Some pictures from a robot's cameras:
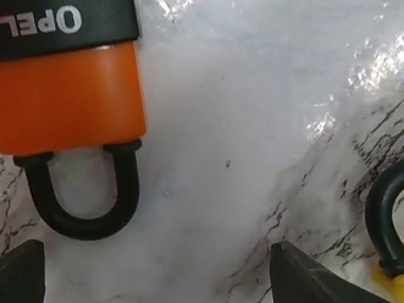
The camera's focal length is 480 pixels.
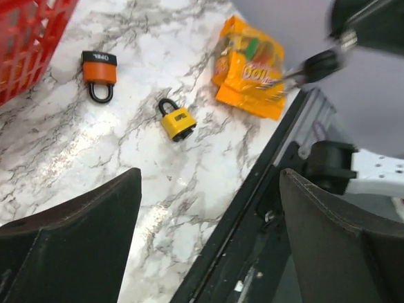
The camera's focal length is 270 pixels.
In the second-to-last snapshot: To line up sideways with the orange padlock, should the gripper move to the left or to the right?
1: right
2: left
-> 2
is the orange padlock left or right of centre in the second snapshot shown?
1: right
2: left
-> 2
